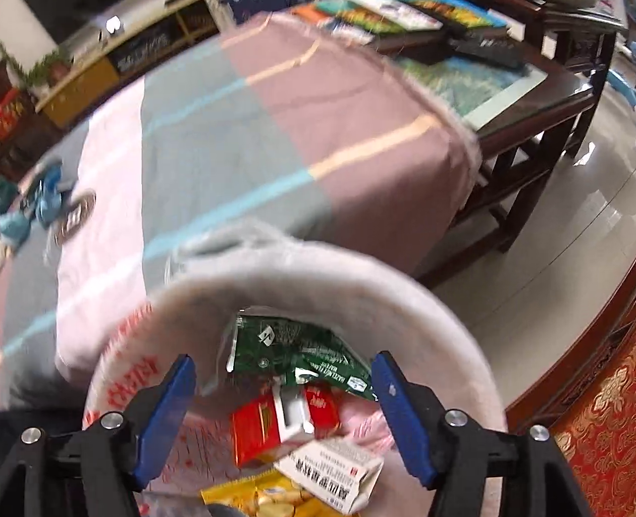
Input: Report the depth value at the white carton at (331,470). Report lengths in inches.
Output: 7.6 inches.
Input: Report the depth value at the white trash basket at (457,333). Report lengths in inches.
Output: 6.0 inches.
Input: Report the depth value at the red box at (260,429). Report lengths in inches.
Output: 8.9 inches.
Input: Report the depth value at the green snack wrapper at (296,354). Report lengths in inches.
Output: 9.0 inches.
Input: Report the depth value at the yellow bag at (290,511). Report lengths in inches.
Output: 7.3 inches.
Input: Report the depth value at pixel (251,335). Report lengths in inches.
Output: 8.7 inches.
